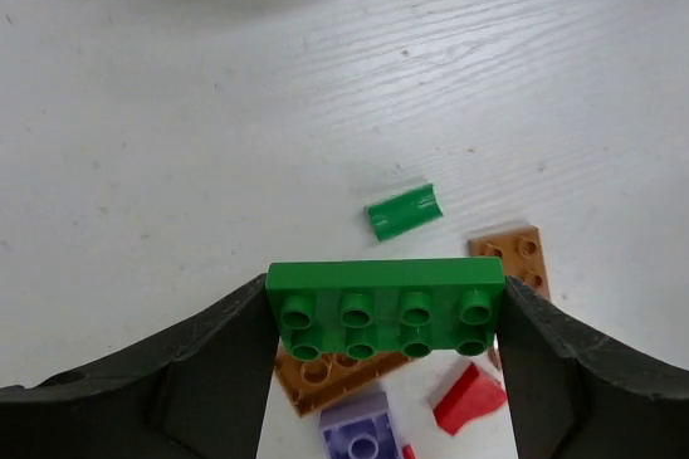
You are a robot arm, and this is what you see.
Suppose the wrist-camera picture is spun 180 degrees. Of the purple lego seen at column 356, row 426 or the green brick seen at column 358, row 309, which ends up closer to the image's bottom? the green brick
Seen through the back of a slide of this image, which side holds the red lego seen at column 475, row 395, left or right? left
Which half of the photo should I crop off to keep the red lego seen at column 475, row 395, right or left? left
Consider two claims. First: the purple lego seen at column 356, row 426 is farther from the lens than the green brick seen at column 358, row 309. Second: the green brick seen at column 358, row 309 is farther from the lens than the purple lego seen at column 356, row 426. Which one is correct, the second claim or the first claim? the first claim
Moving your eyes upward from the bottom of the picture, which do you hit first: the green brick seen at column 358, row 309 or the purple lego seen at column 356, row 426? the purple lego
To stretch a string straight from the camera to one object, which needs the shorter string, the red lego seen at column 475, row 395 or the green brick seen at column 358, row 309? the green brick
